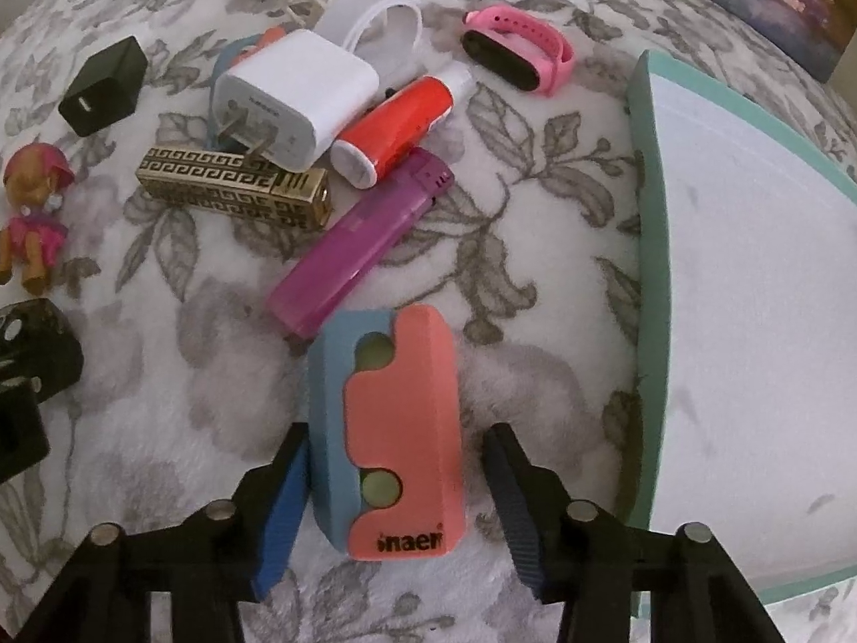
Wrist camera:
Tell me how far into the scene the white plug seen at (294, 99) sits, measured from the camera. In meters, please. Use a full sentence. The depth of the white plug seen at (294, 99) is 0.106 m.
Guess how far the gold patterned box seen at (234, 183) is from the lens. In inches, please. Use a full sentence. Measured from the camera, the gold patterned box seen at (234, 183) is 5.1 in away.
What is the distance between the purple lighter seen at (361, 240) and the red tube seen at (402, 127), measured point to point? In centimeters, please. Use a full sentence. Between the purple lighter seen at (361, 240) and the red tube seen at (402, 127), the distance is 4.4 cm.
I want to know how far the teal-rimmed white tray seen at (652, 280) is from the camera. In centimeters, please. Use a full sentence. The teal-rimmed white tray seen at (652, 280) appears at a camera distance of 11.9 cm.
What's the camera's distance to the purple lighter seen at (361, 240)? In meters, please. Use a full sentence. Relative to the camera, the purple lighter seen at (361, 240) sits at a depth of 0.133 m.
